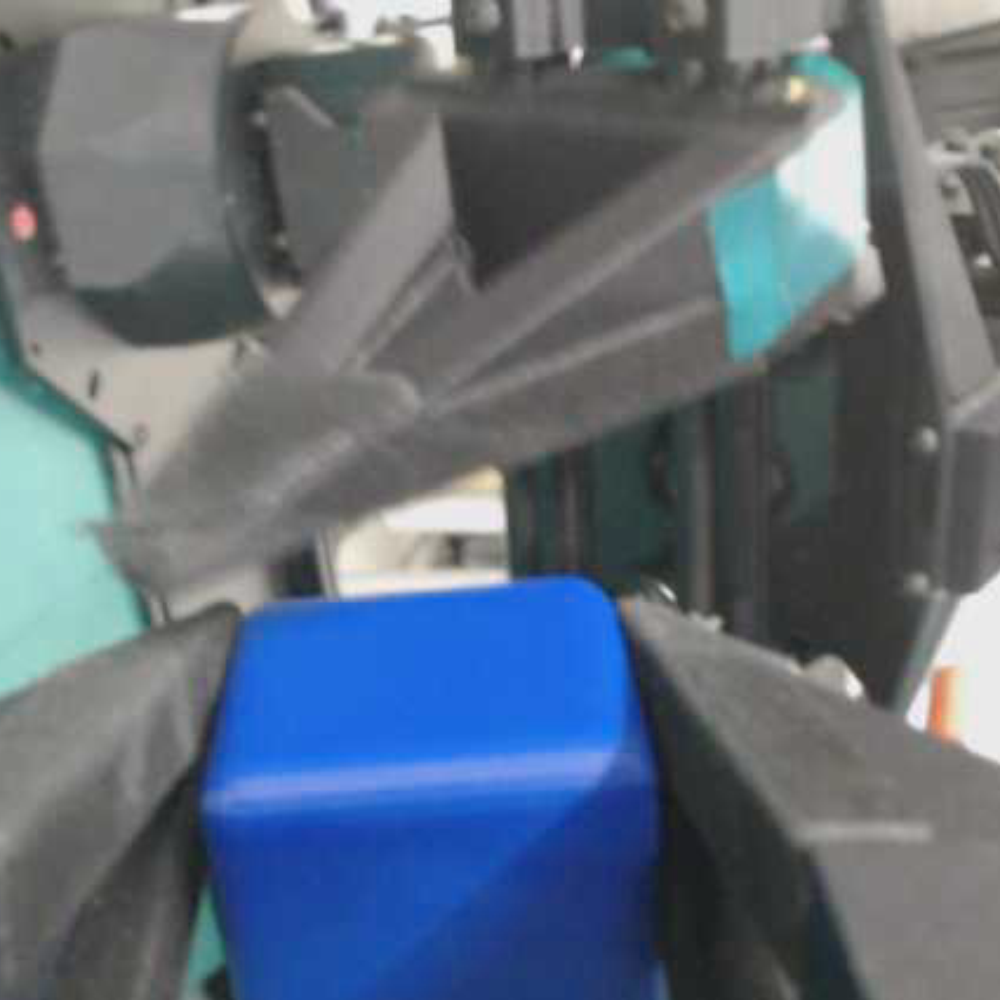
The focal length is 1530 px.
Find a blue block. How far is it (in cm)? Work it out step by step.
Pixel: (429, 798)
Endpoints: (210, 858), (656, 832)
Span in the image = sqrt((656 - 210)**2 + (858 - 832)**2) = 447 px
Real span ~ 4.0 cm
Distance = focal length * real span / span in the image = 1530 * 4.0 / 447 = 13.7 cm
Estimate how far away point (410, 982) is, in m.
0.14
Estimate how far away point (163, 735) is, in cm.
12.8
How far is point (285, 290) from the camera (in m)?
0.56
